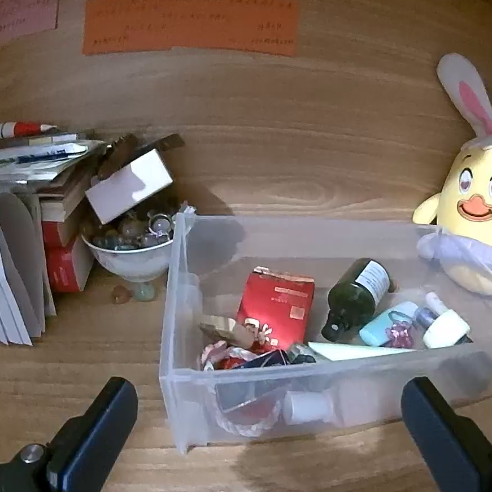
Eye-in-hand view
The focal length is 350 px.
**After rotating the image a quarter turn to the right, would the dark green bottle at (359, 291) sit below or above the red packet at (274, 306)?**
below

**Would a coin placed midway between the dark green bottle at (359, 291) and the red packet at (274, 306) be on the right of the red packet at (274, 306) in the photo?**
yes

